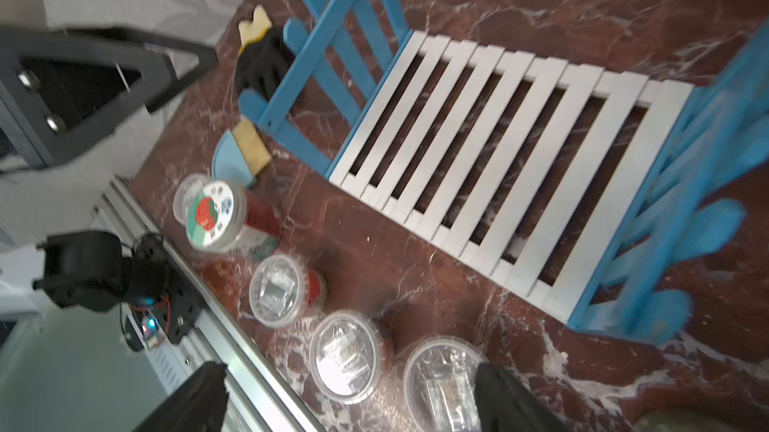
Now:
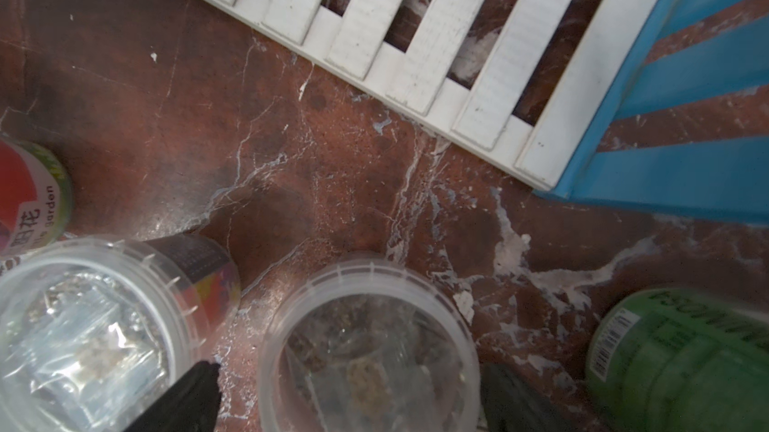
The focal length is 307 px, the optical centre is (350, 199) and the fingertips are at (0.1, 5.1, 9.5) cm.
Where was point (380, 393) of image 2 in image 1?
[455, 397]
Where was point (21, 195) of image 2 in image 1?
[317, 292]
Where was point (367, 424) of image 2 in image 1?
[449, 412]
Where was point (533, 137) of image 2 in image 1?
[552, 292]
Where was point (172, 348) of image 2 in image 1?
[376, 355]
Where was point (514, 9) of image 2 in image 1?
[536, 226]
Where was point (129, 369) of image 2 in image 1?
[359, 360]
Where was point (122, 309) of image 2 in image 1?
[359, 338]
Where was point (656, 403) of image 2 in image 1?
out of view
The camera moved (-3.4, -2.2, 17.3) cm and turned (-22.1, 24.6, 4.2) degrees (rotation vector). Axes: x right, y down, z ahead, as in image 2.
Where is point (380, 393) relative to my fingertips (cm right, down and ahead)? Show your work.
In image 1: (455, 397)
Lens distortion: small, but non-square pixels can throw off triangulation
Depth ≈ 9.7 cm
Right of the camera ≈ 1.0 cm
Down from the camera ≈ 5.7 cm
From the fingertips = (right, down, depth) − fingertips = (1.0, 5.7, 9.7) − (0.1, 5.1, 9.5) = (0.9, 0.6, 0.2) cm
Between the fingers? yes
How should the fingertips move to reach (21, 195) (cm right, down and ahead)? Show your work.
In image 1: (317, 292)
Lens distortion: small
Corrected for the turn = (317, 292) rotated by (22.1, -24.6, -4.2) degrees = (175, 181)
Disparity in x = 175 − 21 = 154 px
Pixels from centre = 175 − 350 = -175 px
Depth = (focal length × move right − pixels from centre × move ahead) / disparity = (307 × (-3.4) − (-175) × 17.3) / 154 = (-1043.8 − (-3027.5)) / 154 = 1983.7 / 154 = 12.9 cm
Right of the camera = (x − centre x) × depth / focal length = (21 − 350) × 12.9 / 307 = -13.8 cm
Down from the camera = (y − centre y) × depth / focal length = (195 − 199) × 12.9 / 307 = -0.2 cm
From the fingertips = (right, down, depth) − fingertips = (-13.8, -0.2, 12.9) − (0.1, 5.1, 9.5) = (-13.9, -5.3, 3.4) cm
Between the fingers? no
